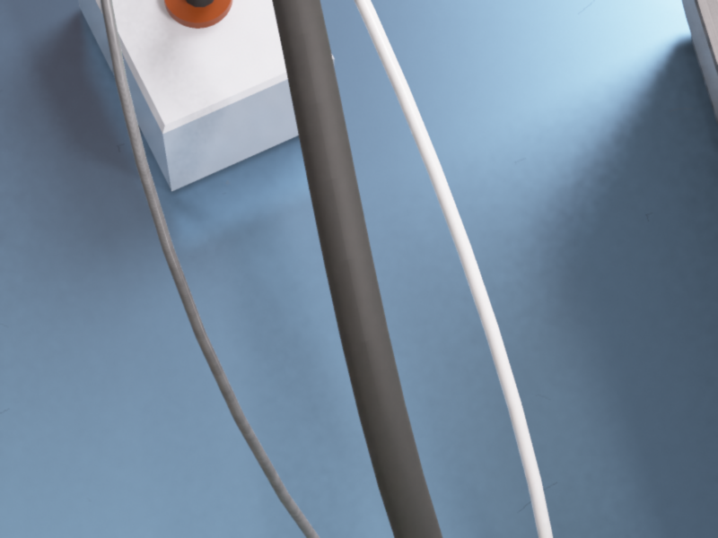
- Estimate the distance between the camera and the point at (152, 115). Reply in plain English.
- Estimated at 39.5 inches.
- Estimate how far from the lens the point at (58, 490) is. Reply in plain English.
- I'd say 39.7 inches.
- Guess how far the point at (443, 233) is from the lens. Reply in plain English.
- Close to 41.2 inches.
- For this image, determine the depth of the point at (416, 245). Reply in plain English.
- It's about 41.1 inches away.
- The point at (303, 197) — depth? Reply in plain English.
- Close to 41.4 inches.
